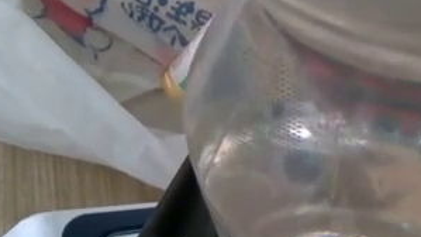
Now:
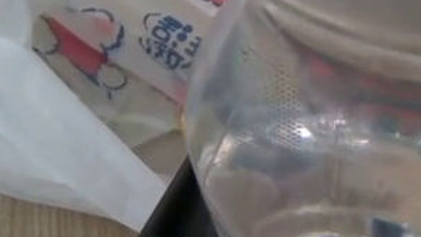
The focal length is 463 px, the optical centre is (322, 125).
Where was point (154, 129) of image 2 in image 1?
[139, 86]
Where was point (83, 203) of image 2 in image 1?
[76, 148]
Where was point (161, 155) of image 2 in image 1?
[147, 109]
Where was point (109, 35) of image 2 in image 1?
[92, 1]
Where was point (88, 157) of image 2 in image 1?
[77, 106]
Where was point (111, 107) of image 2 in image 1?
[98, 67]
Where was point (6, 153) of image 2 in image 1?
[5, 103]
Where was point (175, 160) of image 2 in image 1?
[159, 115]
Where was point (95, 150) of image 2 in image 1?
[83, 100]
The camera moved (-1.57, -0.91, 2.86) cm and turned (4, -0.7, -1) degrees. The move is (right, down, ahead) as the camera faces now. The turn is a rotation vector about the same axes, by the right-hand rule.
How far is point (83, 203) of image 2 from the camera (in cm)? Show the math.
Match in image 1: (76, 148)
Lens distortion: small
With the camera's turn undone = (76, 148) rotated by (-4, 0.7, 1) degrees = (81, 176)
Parallax in y = 176 - 203 = -27 px
Pixels from centre = 176 - 125 = 51 px
Depth = (focal length × move down - pixels from centre × move ahead) / parallax = (463 × (-0.91) - 51 × 2.86) / (-27) = (-421.33 - 145.86) / (-27) = -567.19 / (-27) = 21.0 cm
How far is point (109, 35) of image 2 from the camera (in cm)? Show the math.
Match in image 1: (92, 1)
Lens distortion: small
With the camera's turn undone = (92, 1) rotated by (-4, 0.7, 1) degrees = (105, 32)
Parallax in x = 105 - 109 = -4 px, too small to triangulate
Depth by eye ≈ 31.4 cm
